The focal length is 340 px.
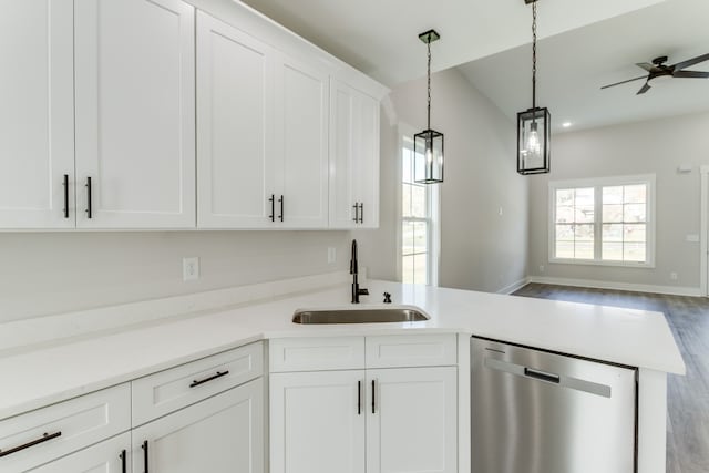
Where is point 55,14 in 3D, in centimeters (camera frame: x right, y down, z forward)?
(-96, -71, 109)

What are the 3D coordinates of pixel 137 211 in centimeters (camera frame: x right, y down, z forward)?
(-83, -10, 130)

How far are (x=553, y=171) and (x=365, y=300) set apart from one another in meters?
7.57

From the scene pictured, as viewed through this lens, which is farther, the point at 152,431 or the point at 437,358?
the point at 437,358

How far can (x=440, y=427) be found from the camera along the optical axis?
62.1 inches

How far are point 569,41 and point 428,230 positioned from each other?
265cm

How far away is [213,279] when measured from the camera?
1.86m

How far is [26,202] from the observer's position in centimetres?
105

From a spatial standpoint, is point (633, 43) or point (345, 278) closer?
point (345, 278)

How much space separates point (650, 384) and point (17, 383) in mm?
2008

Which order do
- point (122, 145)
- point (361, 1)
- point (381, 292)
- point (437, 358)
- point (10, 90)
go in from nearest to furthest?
point (10, 90) → point (122, 145) → point (437, 358) → point (361, 1) → point (381, 292)

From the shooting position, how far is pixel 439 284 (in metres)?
3.93

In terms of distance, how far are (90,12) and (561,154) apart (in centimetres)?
868

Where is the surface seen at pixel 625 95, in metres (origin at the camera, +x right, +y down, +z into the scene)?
(4.28, -2.22, 5.38)

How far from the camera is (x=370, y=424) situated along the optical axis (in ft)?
5.05

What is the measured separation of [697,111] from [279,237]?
319 inches

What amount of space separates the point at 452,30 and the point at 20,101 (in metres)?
2.16

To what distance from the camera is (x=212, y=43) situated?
1522 mm

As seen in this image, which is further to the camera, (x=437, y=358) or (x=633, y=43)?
(x=633, y=43)

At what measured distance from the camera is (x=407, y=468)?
156 cm

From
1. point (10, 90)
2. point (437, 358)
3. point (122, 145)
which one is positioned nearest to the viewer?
point (10, 90)

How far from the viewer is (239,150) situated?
64.8 inches

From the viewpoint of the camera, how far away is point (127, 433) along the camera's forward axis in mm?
1051
